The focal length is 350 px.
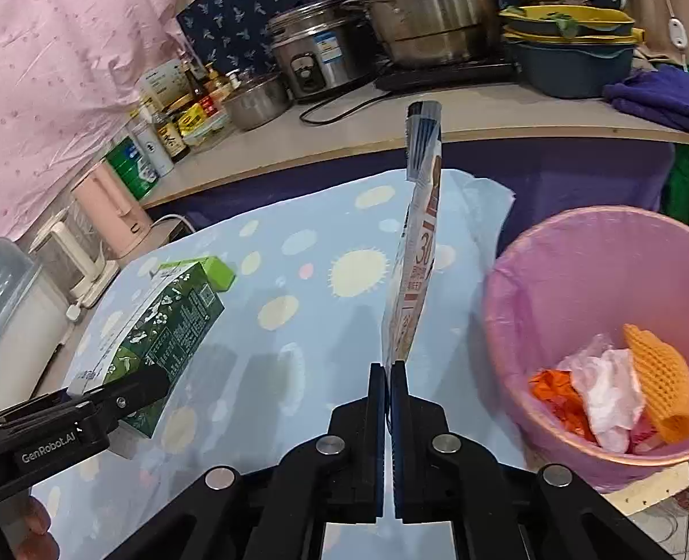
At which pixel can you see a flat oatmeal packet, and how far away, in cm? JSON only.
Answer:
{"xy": [415, 247], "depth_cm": 11.6}

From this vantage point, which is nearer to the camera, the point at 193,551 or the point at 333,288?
the point at 193,551

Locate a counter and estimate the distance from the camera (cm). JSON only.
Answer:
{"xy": [375, 131], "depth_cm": 54.2}

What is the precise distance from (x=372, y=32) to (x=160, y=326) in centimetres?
90.5

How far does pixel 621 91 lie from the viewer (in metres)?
0.34

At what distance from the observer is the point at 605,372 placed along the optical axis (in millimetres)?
241

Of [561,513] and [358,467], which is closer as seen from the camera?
[561,513]

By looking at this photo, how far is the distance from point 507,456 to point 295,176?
0.56 m

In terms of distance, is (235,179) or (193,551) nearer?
(193,551)

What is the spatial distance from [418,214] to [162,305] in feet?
0.53

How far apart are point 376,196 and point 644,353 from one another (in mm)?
363

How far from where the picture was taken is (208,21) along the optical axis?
3.191 feet

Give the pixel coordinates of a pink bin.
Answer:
(620, 343)

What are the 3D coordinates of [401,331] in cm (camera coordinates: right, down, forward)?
(2.0, 1.8, 12.1)

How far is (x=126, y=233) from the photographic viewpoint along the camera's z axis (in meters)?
0.80

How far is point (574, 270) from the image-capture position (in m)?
0.29

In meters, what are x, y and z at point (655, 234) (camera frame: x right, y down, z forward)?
(0.293, -0.047, 0.238)

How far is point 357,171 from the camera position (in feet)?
1.83

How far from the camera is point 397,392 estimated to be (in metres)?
0.10

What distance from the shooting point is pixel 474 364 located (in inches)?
9.96
